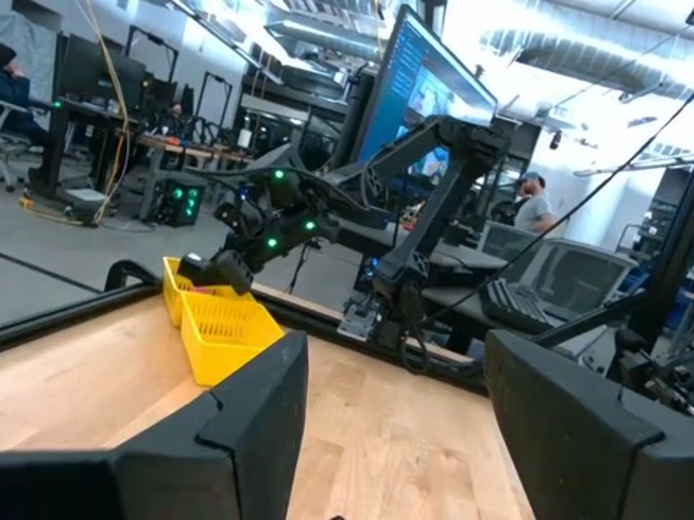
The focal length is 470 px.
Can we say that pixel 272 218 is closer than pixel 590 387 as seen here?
No

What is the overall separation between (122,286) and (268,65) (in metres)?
5.25

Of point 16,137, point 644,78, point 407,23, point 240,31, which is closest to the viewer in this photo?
point 407,23

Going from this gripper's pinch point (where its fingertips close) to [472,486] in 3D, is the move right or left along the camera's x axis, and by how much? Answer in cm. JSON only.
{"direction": "right", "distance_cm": 11.9}

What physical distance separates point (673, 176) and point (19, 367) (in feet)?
17.37

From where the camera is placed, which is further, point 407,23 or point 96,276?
point 96,276

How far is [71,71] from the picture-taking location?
3975mm

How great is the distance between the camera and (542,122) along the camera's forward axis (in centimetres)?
486.2

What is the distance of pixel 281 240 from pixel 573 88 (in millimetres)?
4991

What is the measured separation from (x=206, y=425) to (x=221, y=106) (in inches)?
222.40

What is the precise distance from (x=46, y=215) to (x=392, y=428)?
435.3 cm

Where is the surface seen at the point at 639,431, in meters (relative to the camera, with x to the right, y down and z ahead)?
(0.038, 0.023, 0.060)

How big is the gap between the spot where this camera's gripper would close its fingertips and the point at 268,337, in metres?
0.51

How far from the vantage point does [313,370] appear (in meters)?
0.64

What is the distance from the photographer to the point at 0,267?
274.7 cm

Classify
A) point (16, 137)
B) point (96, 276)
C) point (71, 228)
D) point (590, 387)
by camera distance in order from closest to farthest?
point (590, 387) → point (96, 276) → point (71, 228) → point (16, 137)

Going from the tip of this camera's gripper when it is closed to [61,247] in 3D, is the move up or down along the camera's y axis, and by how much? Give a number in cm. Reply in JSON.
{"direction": "up", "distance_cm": 10.8}

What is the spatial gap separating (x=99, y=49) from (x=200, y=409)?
486.8cm

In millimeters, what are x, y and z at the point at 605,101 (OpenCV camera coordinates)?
(2598, -1593, 4671)

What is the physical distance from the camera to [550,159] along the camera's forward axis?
4.90m

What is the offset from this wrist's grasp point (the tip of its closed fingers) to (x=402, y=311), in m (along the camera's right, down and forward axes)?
(0.078, 0.062, 0.642)

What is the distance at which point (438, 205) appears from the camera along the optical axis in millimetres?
736

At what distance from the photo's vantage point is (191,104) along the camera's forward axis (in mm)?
4878

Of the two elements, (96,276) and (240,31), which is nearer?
(96,276)

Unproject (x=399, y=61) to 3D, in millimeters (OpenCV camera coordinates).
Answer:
(132, -496, 1170)

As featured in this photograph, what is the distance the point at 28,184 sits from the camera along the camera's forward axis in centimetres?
425.8

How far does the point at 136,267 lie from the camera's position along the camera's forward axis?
724mm
